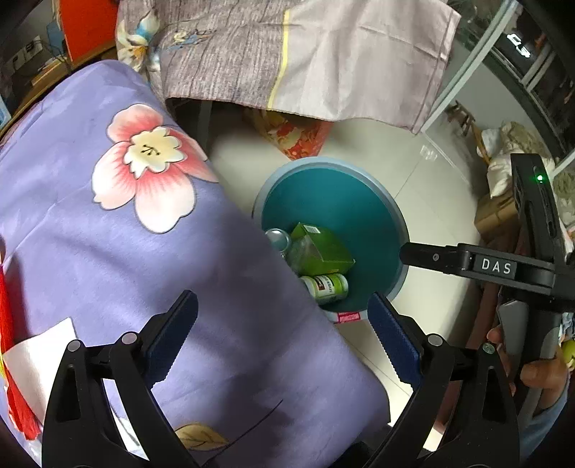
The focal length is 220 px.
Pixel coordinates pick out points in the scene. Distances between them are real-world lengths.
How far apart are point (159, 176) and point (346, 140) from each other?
3.304 feet

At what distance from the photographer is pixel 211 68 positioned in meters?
0.33

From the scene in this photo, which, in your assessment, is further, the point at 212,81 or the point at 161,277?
the point at 212,81

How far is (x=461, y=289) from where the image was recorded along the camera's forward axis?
2.633 feet

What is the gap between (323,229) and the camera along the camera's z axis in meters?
0.43

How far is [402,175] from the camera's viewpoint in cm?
98.3

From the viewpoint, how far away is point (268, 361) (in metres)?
0.14

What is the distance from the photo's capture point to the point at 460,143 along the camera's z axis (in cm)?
141.1

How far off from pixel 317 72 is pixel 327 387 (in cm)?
55.2

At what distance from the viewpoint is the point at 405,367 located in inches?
2.52

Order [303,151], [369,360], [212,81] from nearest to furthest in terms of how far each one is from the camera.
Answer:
[212,81]
[369,360]
[303,151]

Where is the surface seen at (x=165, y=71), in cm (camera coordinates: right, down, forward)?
(-24.7, -34.4, 32.6)

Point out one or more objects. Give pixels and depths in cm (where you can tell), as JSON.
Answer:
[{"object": "white paper", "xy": [40, 356]}, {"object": "purple flowered tablecloth", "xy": [144, 234], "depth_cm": 16.2}]

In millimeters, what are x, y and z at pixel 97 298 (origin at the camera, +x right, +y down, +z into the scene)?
(-155, 55, 132)

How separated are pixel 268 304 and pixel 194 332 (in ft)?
0.20

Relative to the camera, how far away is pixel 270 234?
384 mm

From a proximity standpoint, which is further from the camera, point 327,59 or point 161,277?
point 327,59
